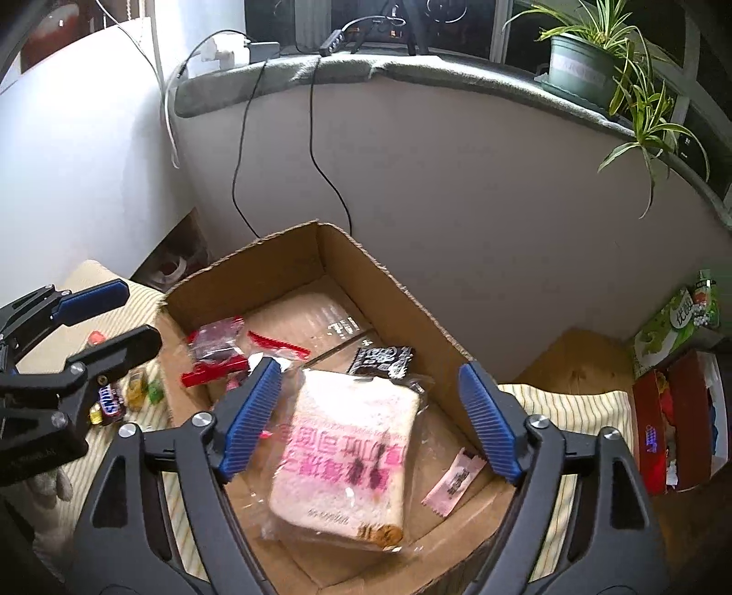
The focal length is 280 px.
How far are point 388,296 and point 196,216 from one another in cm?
63.7

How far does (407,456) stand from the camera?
0.469 ft

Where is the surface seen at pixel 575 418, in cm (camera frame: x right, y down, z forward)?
(17.5, 10.9, 17.1)

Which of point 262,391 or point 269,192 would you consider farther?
point 269,192

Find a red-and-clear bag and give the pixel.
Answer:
(215, 343)

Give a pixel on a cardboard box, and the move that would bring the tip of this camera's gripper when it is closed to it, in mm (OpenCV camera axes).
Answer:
(275, 270), offset (-84, -53, 111)

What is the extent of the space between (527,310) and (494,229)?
0.717 ft

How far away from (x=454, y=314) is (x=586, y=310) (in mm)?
306

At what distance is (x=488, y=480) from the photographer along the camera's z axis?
0.15 metres

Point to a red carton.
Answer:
[673,421]

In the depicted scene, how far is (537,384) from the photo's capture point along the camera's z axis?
0.56 m

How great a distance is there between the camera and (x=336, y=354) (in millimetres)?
219

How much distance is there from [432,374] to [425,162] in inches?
12.17

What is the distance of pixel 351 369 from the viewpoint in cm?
19.9

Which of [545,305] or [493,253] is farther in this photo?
[545,305]

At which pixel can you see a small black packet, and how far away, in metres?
[384,362], 0.191 metres

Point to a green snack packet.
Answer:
[677, 321]

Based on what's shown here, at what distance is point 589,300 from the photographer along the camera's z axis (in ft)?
1.47

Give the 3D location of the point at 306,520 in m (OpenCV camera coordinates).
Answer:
(-0.033, 0.124, 0.110)

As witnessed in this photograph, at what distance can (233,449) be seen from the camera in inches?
2.50

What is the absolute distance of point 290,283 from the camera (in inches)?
10.10

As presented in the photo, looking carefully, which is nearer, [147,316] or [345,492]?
[345,492]

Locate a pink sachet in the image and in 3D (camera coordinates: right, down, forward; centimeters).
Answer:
(453, 481), at (5.7, 12.8, 14.9)
